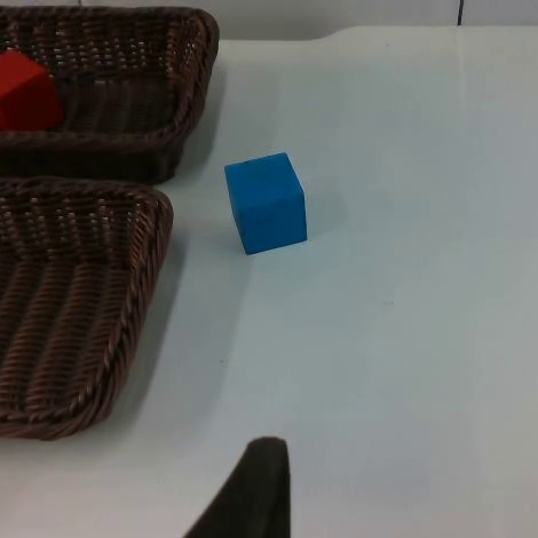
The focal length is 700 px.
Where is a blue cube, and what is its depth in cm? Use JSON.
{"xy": [266, 191], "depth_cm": 49.6}
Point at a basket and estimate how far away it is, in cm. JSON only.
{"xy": [60, 256], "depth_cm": 51.0}
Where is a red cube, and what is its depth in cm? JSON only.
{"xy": [14, 91], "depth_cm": 55.6}
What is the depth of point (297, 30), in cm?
73.9
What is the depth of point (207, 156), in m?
0.60
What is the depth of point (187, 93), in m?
0.55
